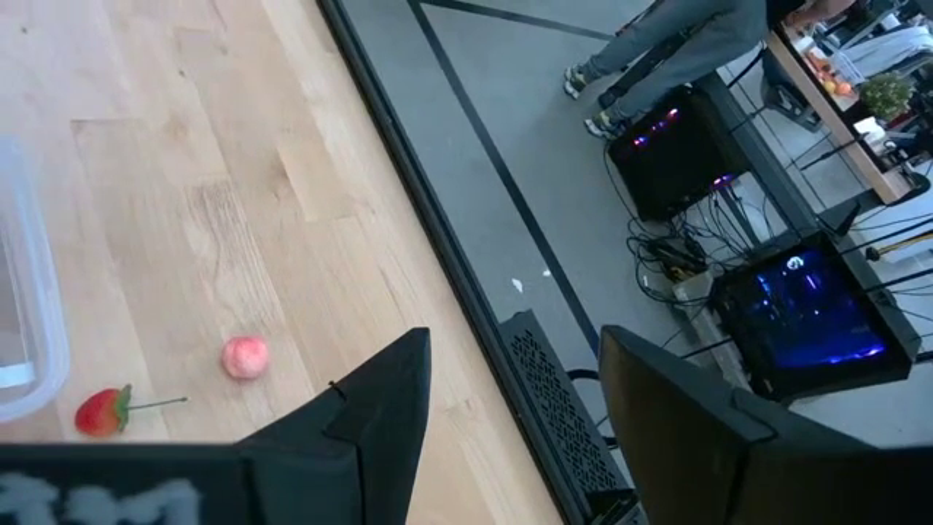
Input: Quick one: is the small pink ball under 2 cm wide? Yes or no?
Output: No.
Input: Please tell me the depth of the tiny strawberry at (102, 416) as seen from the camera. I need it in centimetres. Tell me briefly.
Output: 26.9 cm.
